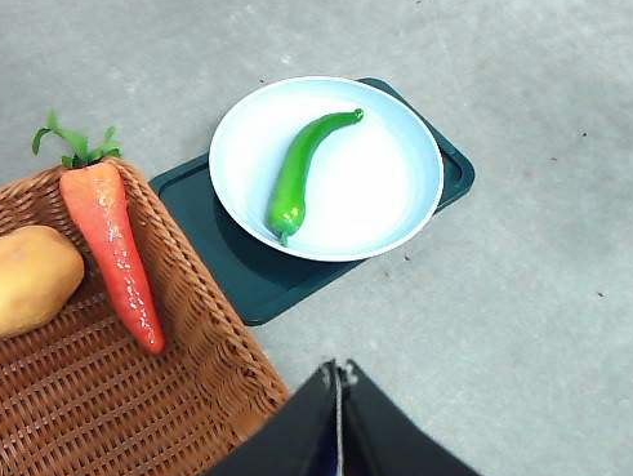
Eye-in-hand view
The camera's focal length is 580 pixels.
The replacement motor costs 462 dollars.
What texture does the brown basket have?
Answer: Woven
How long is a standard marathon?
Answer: A standard marathon is about 42.2 kilometres long.
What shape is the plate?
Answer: Round
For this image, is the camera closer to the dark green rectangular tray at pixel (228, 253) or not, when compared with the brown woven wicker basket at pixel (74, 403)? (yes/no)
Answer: no
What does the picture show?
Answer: A green chili pepper lies on a pale plate on a dark tray, next to a brown basket holding a carrot and a potato-like item on a grey surface.
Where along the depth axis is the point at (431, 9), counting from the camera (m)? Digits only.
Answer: 0.68
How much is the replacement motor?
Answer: 462 dollars
